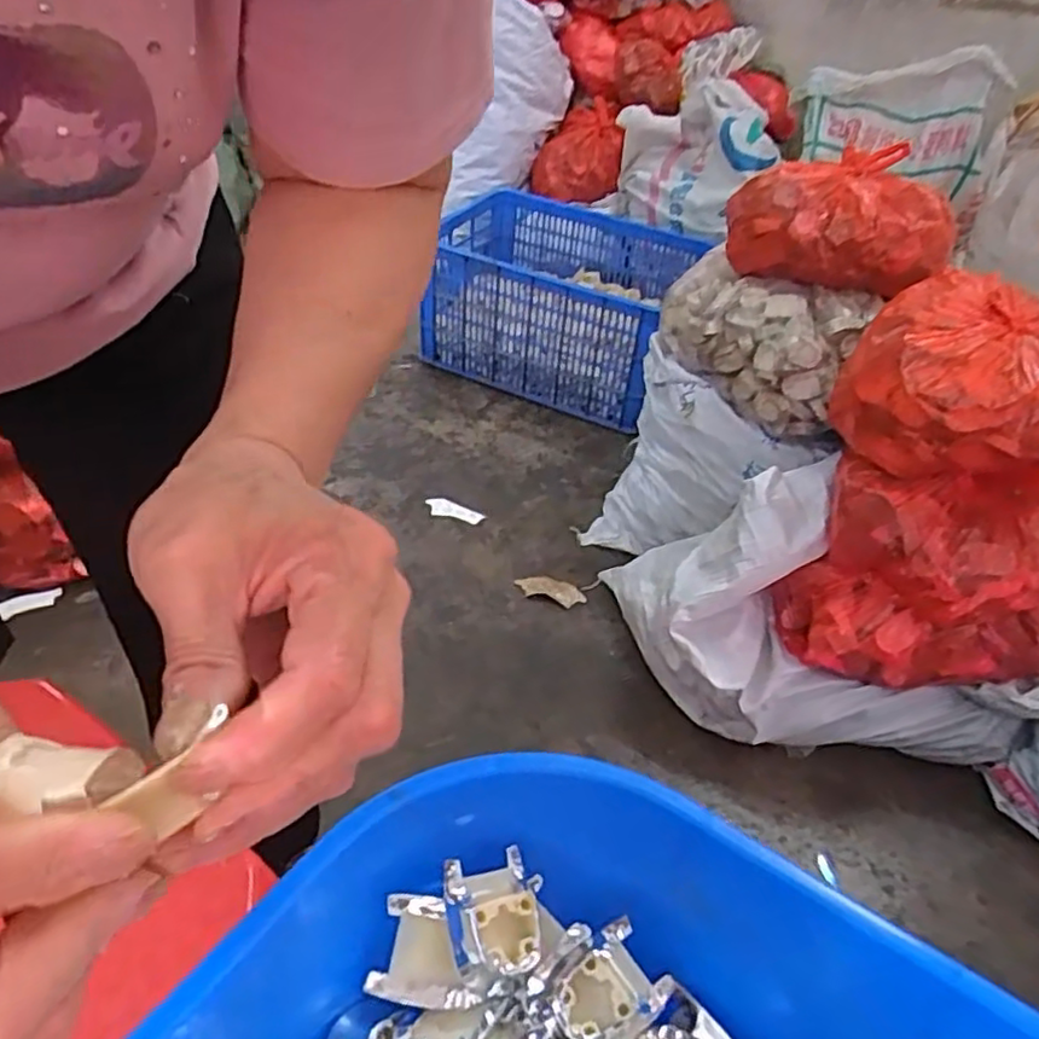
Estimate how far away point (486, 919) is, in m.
0.317
